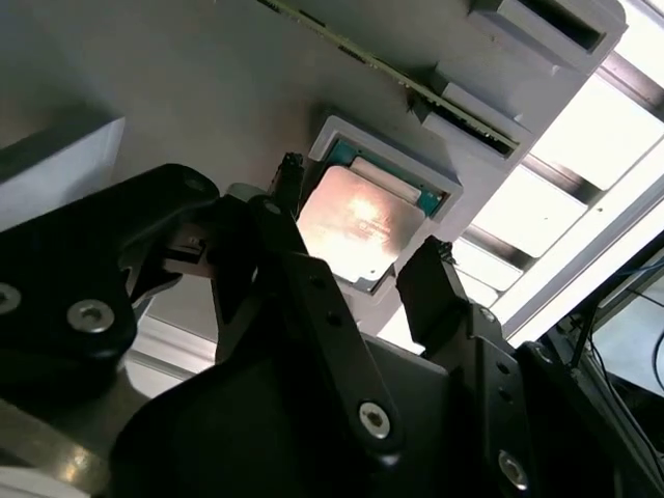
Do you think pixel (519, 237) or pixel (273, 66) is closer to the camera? pixel (273, 66)
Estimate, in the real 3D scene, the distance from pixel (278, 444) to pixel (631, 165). 0.179 metres
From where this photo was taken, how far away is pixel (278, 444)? 0.061 metres
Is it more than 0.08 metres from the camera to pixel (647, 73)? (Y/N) Y
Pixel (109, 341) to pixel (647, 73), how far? 0.187 metres
